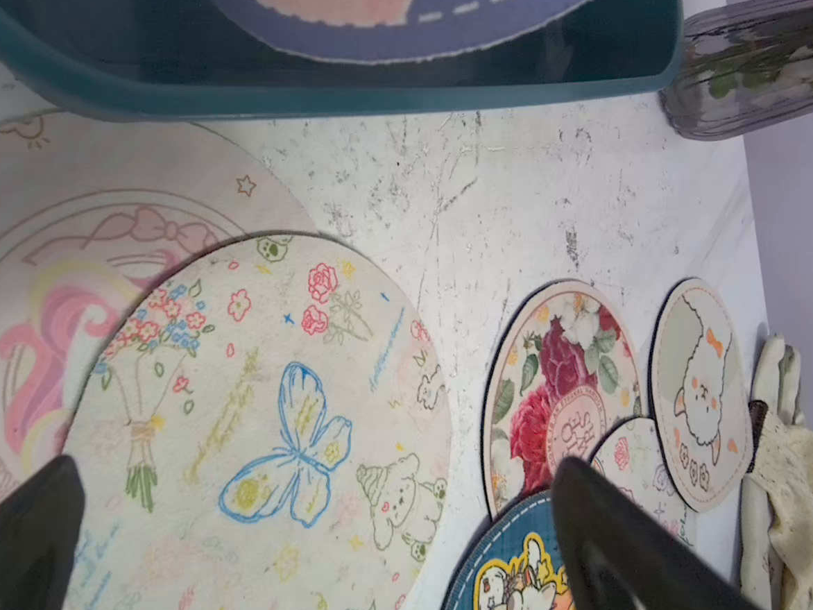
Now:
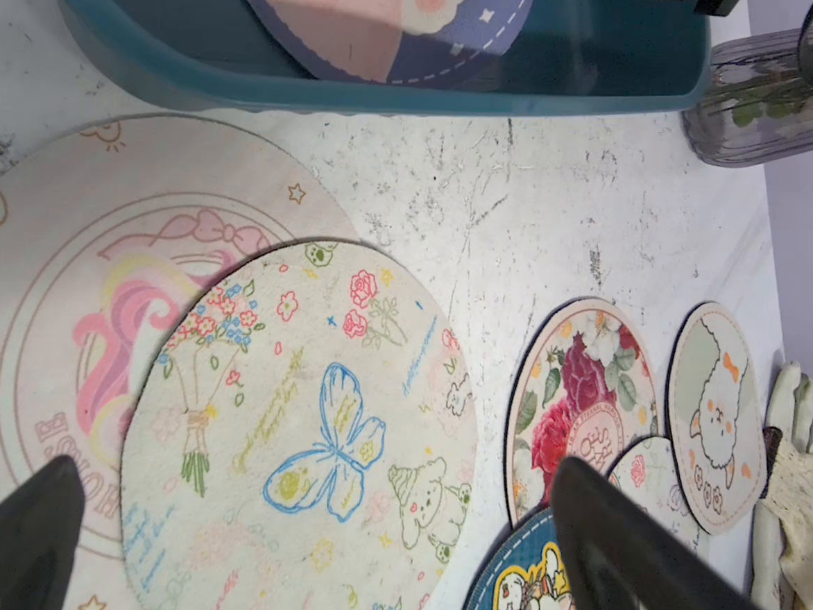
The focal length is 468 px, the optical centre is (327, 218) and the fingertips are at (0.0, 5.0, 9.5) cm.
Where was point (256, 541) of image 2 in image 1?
[213, 554]
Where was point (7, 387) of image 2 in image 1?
out of view
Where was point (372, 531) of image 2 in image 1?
[341, 535]
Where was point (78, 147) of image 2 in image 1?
out of view
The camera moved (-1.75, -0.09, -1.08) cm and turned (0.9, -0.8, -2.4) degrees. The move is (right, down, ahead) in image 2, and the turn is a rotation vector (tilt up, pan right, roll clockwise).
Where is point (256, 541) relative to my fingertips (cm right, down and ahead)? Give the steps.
In image 1: (213, 554)
Lens distortion: small
With the camera's turn undone = (213, 554) rotated by (-0.9, 0.8, 2.4) degrees = (204, 559)
Disparity in x = 204 − 256 = -52 px
Pixels from centre = 204 − 327 = -123 px
Depth = (focal length × move right − pixels from centre × move ahead) / disparity = (468 × (-1.75) − (-123) × (-1.08)) / (-52) = (-819 − 132.84) / (-52) = -951.84 / (-52) = 18.3 cm
Right of the camera ≈ -2.8 cm
Down from the camera ≈ 11.8 cm
Offset = (right, down, depth) − fingertips = (-2.8, 11.8, 18.3) − (0.0, 5.0, 9.5) = (-2.8, 6.8, 8.8) cm
Is that point where the fingertips would close? no
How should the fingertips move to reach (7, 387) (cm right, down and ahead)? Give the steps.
In image 1: out of view, so can't triangulate
Estimated depth ≈ 15.1 cm
Right of the camera ≈ -10.3 cm
Down from the camera ≈ 5.1 cm
Offset = (right, down, depth) − fingertips = (-10.3, 5.1, 15.1) − (0.0, 5.0, 9.5) = (-10.3, 0.1, 5.6) cm
Is that point where the fingertips would close? no
